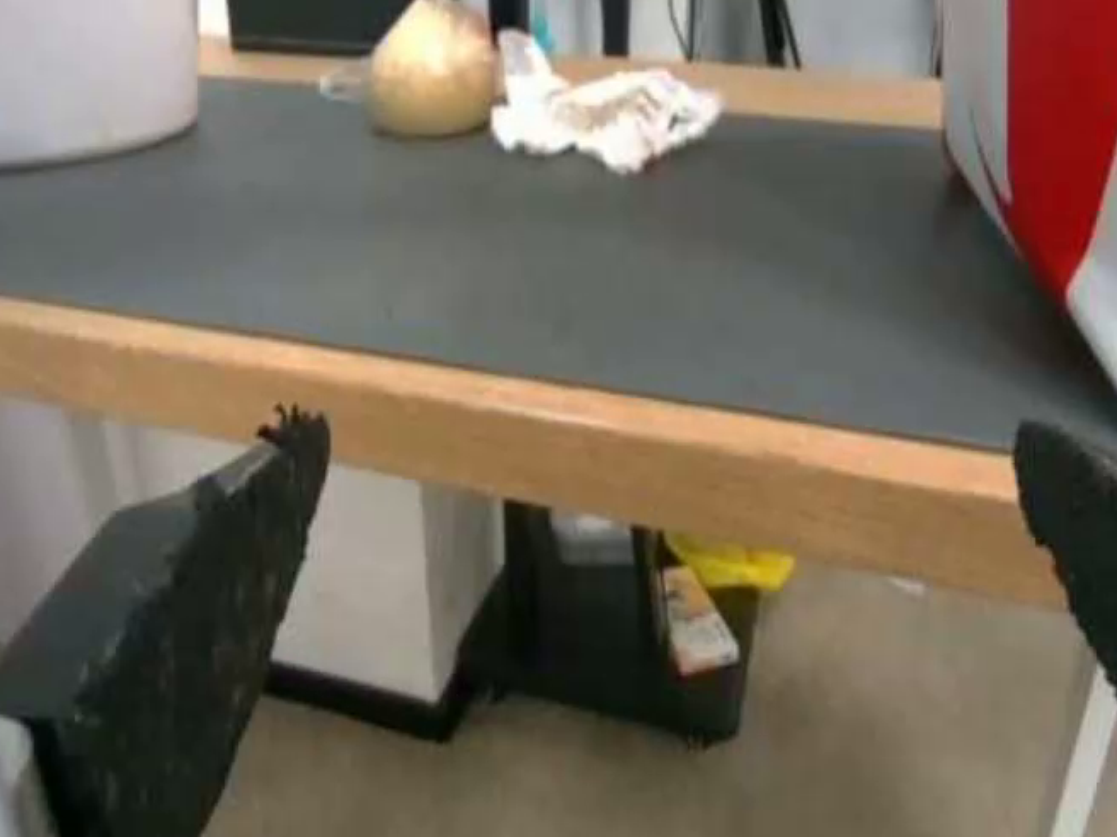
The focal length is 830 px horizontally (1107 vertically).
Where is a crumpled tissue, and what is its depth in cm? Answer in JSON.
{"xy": [607, 111], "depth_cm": 48.5}
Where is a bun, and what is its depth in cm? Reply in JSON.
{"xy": [431, 65], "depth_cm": 49.7}
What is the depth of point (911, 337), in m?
0.271
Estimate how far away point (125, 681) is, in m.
0.078
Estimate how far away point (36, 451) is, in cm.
123.4
